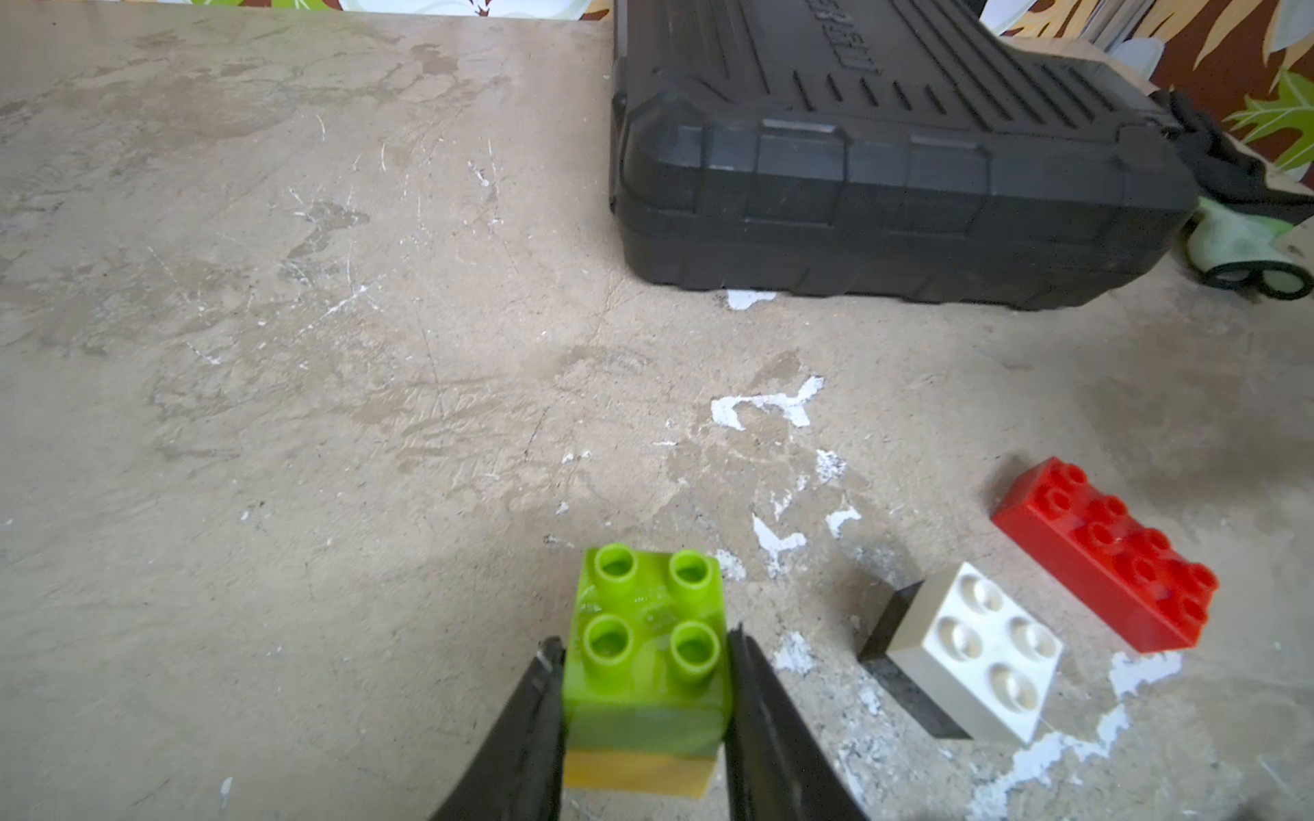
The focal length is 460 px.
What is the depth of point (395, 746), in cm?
13.5
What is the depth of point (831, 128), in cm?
19.3
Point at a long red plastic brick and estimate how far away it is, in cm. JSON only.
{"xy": [1111, 559], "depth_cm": 17.4}
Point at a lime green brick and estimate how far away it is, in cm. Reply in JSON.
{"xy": [645, 691], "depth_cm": 8.3}
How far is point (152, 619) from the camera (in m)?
0.144
